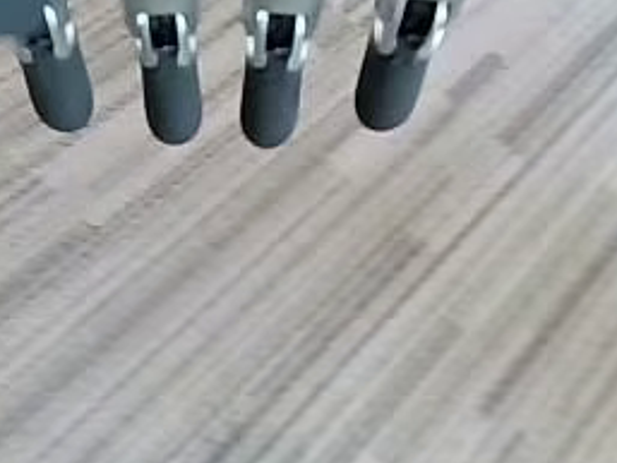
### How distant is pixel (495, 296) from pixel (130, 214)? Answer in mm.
The distance is about 345mm.

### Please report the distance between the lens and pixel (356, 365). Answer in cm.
Roughly 66.4cm from the viewpoint.

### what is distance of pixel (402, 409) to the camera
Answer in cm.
66.2cm from the camera.

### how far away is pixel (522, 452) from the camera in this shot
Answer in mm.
682mm, roughly.

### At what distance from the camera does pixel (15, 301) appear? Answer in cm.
59.6cm.

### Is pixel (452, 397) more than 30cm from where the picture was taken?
Yes.

